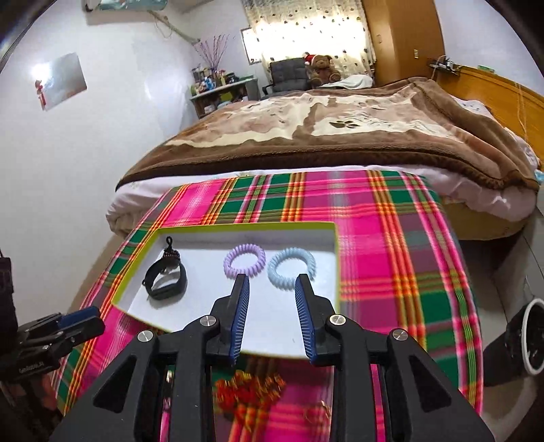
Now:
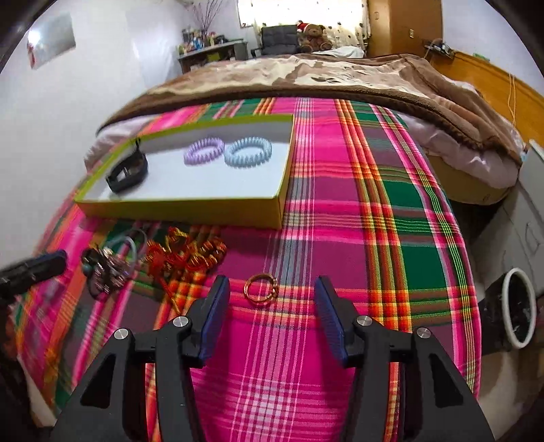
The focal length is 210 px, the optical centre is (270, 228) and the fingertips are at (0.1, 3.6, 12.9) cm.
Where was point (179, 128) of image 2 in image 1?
[214, 227]
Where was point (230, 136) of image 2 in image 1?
[269, 240]
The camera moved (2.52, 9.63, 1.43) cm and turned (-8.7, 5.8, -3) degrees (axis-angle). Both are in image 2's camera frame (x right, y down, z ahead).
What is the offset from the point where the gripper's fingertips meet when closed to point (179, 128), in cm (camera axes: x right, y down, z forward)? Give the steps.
In image 1: (214, 227)
Lens distortion: too large to triangulate
Depth ≈ 25.8 cm
Right of the camera ≈ -13.1 cm
Down from the camera ≈ -14.4 cm
From the fingertips = (right, down, depth) - fingertips = (-13.1, -14.4, 25.8) - (0.1, 3.6, 12.9) = (-13.2, -18.0, 12.9) cm
If I closed now, would that point be between the fingertips? no
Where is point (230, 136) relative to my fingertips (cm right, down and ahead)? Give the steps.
In image 1: (269, 240)
Lens distortion: too large to triangulate
Depth ≈ 25.5 cm
Right of the camera ≈ -5.4 cm
Down from the camera ≈ -12.2 cm
From the fingertips = (right, down, depth) - fingertips = (-5.4, -12.2, 25.5) - (0.1, 3.6, 12.9) = (-5.5, -15.8, 12.6) cm
If I closed now, would that point be between the fingertips? no
